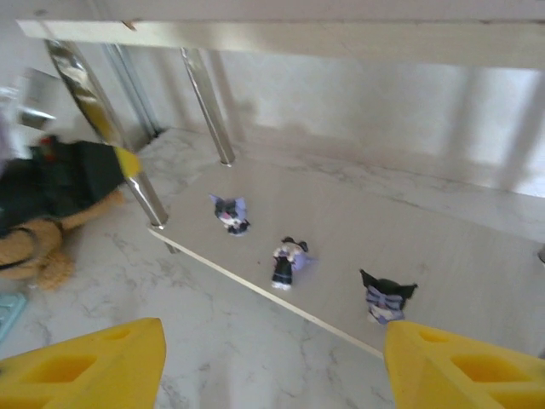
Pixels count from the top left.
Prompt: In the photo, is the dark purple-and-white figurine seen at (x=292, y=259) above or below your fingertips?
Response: above

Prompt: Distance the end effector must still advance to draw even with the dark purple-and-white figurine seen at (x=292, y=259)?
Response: 24.0 centimetres

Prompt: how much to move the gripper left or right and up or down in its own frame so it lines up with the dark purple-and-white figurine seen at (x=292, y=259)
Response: right: 1.9 centimetres and down: 13.3 centimetres

